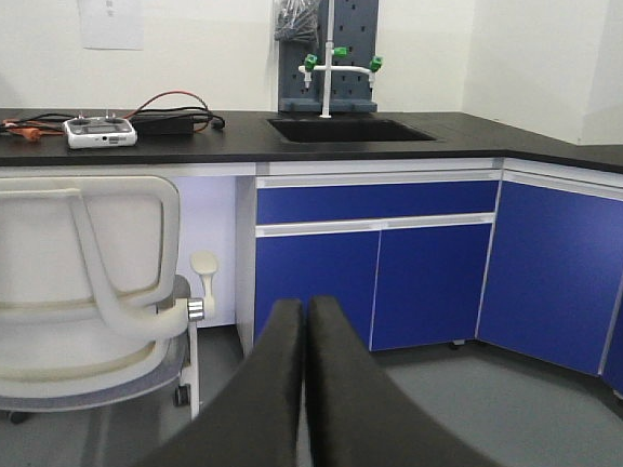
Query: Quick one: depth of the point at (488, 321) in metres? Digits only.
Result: 1.89
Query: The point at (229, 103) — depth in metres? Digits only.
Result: 2.05
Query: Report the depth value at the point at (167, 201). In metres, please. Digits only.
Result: 0.90
